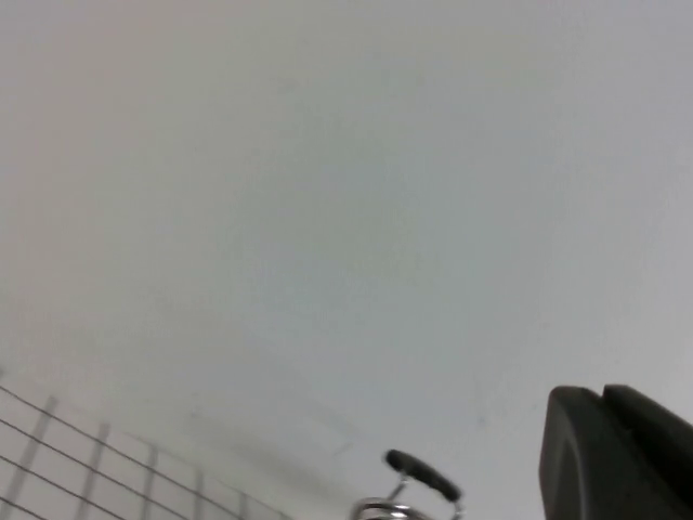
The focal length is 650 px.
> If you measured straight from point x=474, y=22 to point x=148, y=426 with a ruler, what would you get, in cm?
45.6cm
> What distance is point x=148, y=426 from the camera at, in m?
0.613m
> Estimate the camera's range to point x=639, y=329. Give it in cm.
68.1cm
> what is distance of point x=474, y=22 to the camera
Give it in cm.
52.5cm
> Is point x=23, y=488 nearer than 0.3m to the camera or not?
no
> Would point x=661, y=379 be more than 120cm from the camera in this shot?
no
